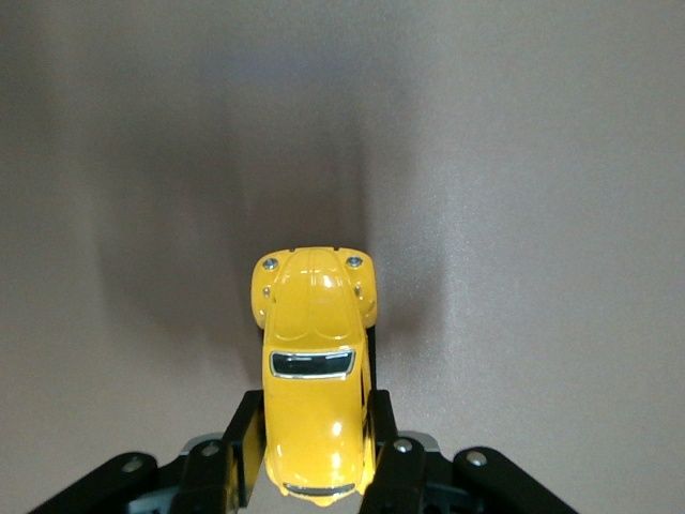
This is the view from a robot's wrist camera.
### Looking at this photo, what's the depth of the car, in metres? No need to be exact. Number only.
0.14

